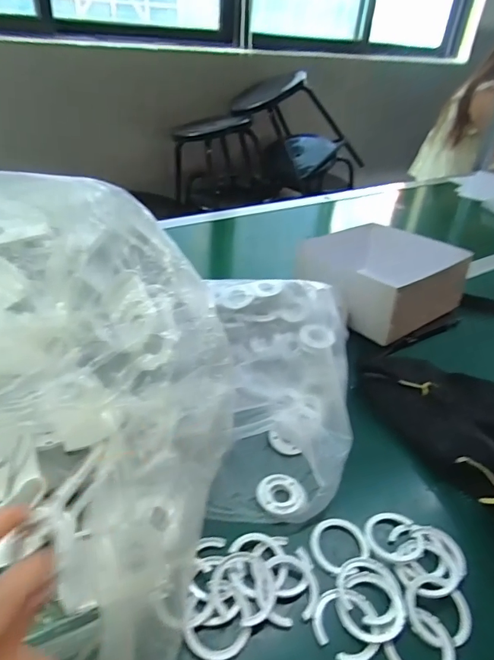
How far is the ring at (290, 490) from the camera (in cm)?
43.0
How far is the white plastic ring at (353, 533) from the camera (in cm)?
40.1
